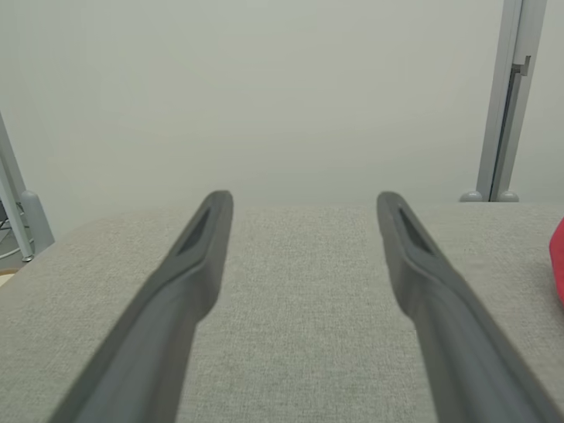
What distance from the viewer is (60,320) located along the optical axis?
0.33 m

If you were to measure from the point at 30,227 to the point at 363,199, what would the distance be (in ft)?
2.51

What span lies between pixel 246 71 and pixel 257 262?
435 millimetres

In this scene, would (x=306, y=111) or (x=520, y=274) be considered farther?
(x=306, y=111)

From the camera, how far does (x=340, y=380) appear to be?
247 millimetres

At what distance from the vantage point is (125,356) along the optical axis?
0.221 feet

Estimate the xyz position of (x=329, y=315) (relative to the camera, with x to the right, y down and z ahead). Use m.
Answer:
(0.037, 0.079, 0.294)

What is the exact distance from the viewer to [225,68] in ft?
2.23

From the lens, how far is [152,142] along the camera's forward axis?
0.78m

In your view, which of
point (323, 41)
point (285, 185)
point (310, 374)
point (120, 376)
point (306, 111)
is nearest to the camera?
point (120, 376)

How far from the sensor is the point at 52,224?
923mm

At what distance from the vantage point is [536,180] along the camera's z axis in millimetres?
693

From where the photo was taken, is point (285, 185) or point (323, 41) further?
point (285, 185)

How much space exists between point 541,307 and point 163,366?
11.92 inches

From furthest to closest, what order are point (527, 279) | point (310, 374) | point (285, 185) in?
point (285, 185) → point (527, 279) → point (310, 374)

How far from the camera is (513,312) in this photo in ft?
0.90

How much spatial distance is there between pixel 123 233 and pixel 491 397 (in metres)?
0.45

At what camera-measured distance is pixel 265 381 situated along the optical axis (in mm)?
253

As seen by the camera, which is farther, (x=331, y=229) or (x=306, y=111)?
(x=306, y=111)

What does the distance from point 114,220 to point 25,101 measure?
465mm

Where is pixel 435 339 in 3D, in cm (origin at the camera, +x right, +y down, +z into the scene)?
(2.7, 2.3, 6.7)

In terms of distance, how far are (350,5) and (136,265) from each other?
515 mm

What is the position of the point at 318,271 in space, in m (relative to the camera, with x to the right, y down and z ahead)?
(0.033, 0.054, 0.343)
